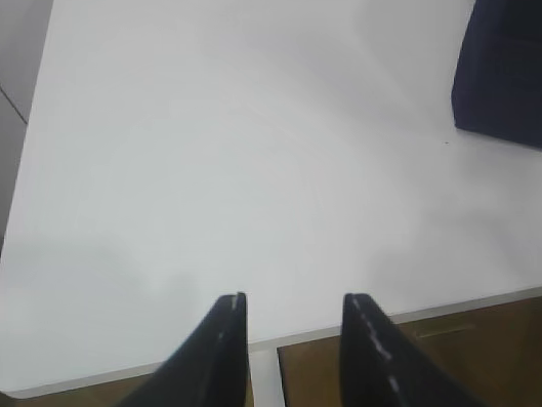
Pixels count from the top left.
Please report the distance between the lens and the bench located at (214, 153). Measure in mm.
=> 497 millimeters from the camera.
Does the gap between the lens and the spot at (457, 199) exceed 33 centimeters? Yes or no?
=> Yes.
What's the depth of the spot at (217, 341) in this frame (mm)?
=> 93 millimeters.
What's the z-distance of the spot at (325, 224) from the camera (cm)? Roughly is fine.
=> That's 44 centimeters.
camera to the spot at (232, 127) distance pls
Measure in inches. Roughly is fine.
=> Its depth is about 20 inches.
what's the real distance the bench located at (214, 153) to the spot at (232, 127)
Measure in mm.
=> About 37 millimeters, straight-line.
